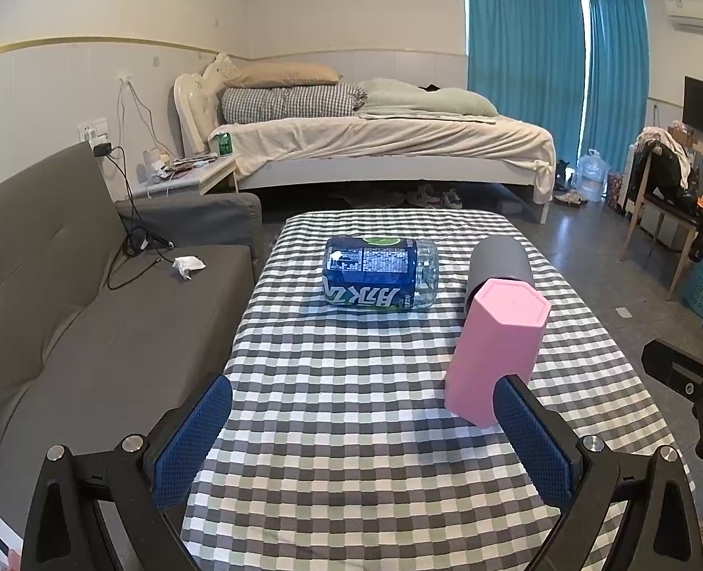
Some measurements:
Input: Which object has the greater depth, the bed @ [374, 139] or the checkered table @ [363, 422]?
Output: the bed
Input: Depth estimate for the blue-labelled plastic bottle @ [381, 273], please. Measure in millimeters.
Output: around 293 mm
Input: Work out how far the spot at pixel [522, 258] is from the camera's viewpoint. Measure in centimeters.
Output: around 28.6 cm
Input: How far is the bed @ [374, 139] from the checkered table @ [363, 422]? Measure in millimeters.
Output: around 1552 mm
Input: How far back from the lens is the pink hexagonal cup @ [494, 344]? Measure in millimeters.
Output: around 172 mm
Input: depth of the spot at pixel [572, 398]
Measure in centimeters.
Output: around 21.0 cm
